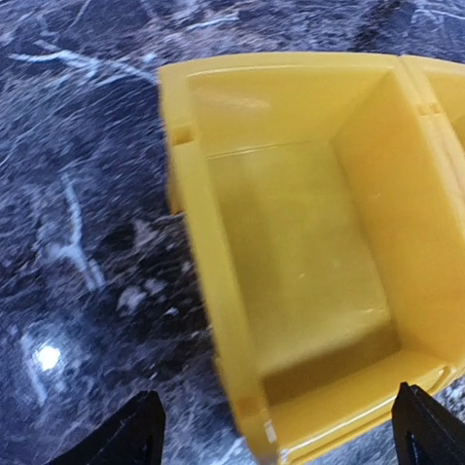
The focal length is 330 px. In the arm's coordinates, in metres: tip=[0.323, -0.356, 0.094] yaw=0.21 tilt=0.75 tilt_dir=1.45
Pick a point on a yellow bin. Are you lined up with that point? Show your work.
Yellow bin: at (348, 256)
Spot straight below the gripper: (279, 409)
Gap right in the picture: about 0.066 m
Gap up in the picture: about 0.067 m
Picture right, in the arm's axes = (cos(yaw), sin(yaw)) = (cos(0.21), sin(0.21)) = (0.978, 0.208)
Picture up, in the arm's axes = (-sin(yaw), cos(yaw)) = (-0.208, 0.978)
Move = gap right * picture right + gap up * picture up = 0.066 * (0.978, 0.208) + 0.067 * (-0.208, 0.978) = (0.051, 0.079) m
Goal = tip + move = (0.323, -0.356) + (0.051, 0.079) = (0.374, -0.277) m
Distance to move = sqrt(0.051^2 + 0.079^2) = 0.094 m
Lined up (within 0.02 m)? 0.094 >= 0.02, so no
